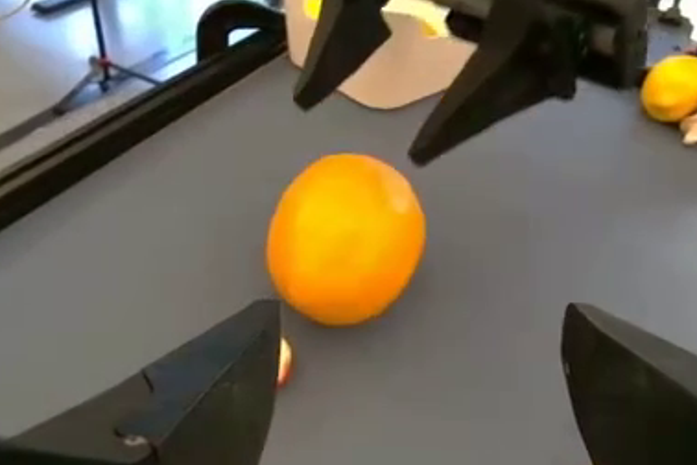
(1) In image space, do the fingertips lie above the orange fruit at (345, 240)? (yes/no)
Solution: no
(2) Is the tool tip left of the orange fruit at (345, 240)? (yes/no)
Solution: no
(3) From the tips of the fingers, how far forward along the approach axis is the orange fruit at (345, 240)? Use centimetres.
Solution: roughly 14.3 cm
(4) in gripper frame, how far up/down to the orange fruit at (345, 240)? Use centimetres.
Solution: down 3.8 cm
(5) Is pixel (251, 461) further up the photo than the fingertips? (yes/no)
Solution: no
